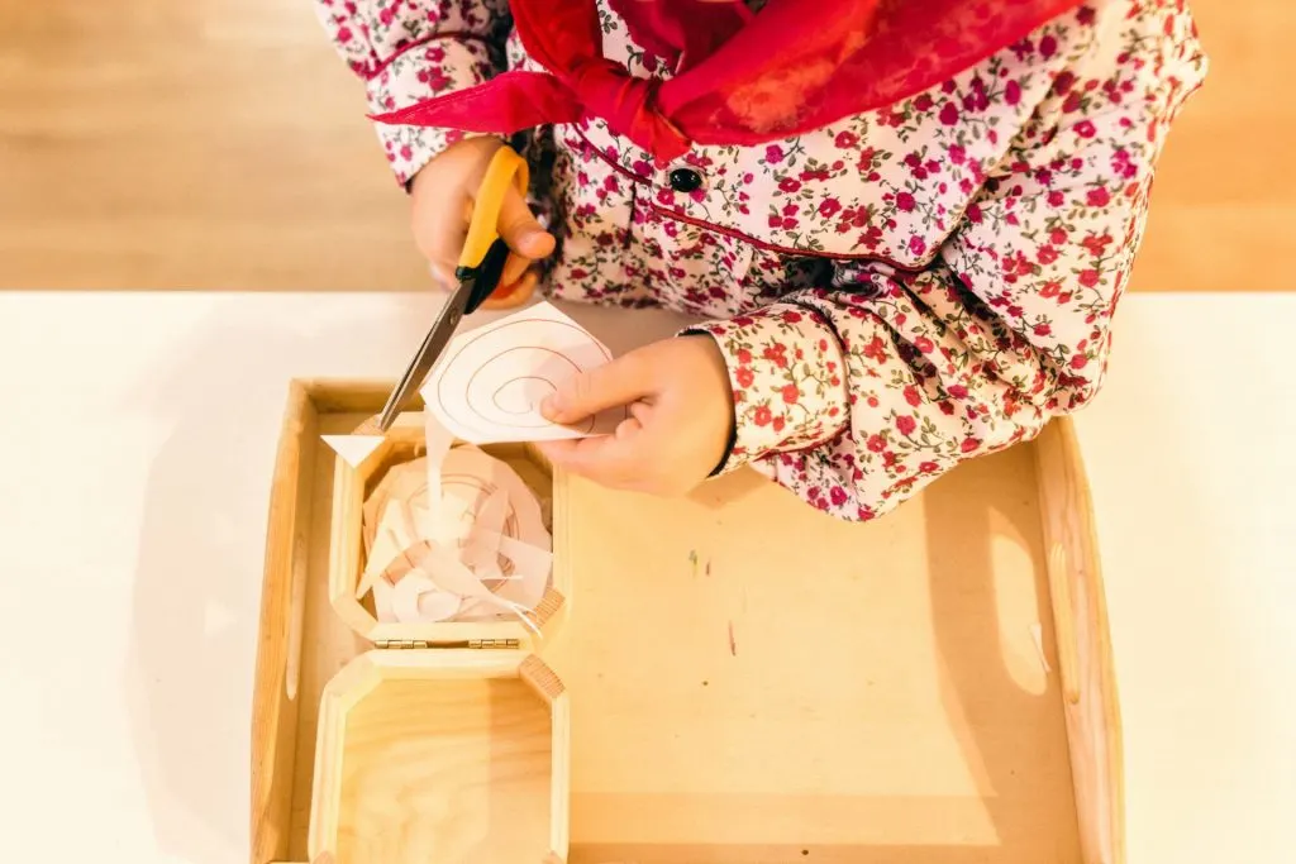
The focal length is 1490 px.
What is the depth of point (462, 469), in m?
0.622
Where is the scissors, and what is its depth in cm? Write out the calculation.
Location: (467, 273)
Edges: (384, 432), (522, 157)
Apparent size = √((522 - 384)² + (432 - 157)²) = 308 px
True size ≈ 12.4 cm
Distance = focal length × true size / apparent size = 1490 × 12.4 / 308 = 60.0 cm
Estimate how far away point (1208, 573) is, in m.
0.630
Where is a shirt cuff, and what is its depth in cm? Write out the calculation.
Location: (780, 381)
Edges: (777, 304), (781, 450)
Apparent size = √((781 - 777)² + (450 - 304)²) = 146 px
True size ≈ 5.7 cm
Distance = focal length × true size / apparent size = 1490 × 5.7 / 146 = 58.2 cm
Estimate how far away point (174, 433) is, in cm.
64.7
